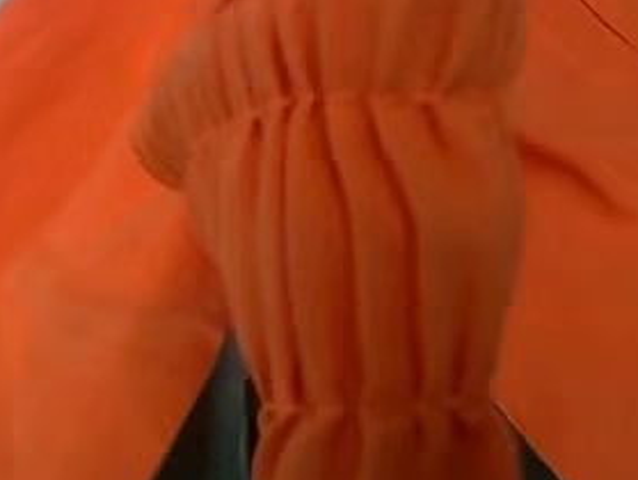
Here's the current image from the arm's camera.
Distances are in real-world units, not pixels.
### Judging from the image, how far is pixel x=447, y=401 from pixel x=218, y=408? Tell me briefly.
I'd say 2.0 cm.

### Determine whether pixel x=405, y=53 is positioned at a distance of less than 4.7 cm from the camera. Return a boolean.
False

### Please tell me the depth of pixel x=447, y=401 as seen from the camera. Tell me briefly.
Pixel x=447, y=401 sits about 6.1 cm away.

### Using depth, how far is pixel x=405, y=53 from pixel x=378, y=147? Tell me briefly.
About 0.7 cm apart.

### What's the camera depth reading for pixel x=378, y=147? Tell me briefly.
Looks like 6.1 cm.

